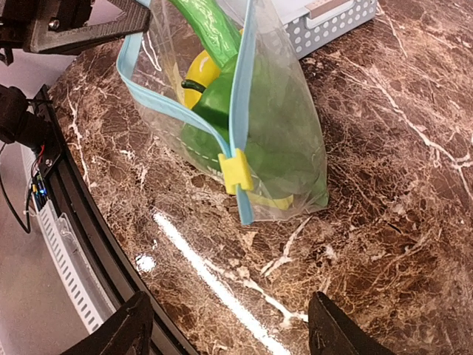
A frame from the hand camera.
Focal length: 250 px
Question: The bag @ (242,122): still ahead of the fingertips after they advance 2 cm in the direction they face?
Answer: yes

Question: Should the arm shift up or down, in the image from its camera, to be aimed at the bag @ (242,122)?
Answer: up

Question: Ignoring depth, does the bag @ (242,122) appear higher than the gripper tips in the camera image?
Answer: yes

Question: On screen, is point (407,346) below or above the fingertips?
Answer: below

